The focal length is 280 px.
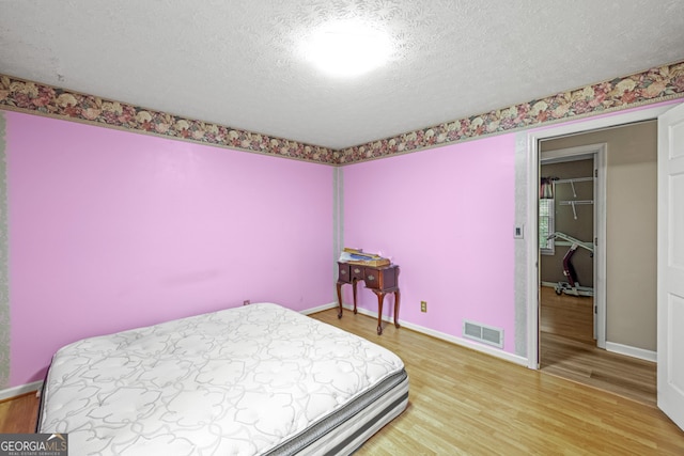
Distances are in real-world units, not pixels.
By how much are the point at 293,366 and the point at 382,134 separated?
2734 millimetres

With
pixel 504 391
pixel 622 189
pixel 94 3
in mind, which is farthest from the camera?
pixel 622 189

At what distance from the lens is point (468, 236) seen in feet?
9.42

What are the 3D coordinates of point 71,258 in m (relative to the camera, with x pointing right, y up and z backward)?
(-2.17, -0.25, -2.22)

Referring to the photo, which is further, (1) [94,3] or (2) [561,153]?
(2) [561,153]

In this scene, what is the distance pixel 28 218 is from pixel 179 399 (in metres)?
1.91

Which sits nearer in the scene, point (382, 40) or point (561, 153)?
point (382, 40)

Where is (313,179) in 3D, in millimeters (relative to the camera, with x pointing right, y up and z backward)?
(-400, 680, -3916)

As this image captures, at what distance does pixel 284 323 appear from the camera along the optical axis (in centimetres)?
243

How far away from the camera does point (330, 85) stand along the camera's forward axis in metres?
2.09

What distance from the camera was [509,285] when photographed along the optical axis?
103 inches

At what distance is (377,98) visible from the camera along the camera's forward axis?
234 cm

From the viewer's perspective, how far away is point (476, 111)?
266cm

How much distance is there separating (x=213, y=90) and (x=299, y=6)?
1184 millimetres

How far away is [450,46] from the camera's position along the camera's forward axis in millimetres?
1610

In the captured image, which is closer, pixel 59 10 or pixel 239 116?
pixel 59 10

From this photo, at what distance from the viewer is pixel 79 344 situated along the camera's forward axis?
77.9 inches

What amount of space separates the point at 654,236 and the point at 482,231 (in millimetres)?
1514

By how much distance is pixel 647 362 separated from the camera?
2.55 metres

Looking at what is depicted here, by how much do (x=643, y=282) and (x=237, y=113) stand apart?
13.8 ft

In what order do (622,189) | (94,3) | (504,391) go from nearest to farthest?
(94,3) → (504,391) → (622,189)

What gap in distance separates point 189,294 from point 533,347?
130 inches

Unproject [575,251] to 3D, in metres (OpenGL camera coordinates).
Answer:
(4.18, -0.42, -4.96)
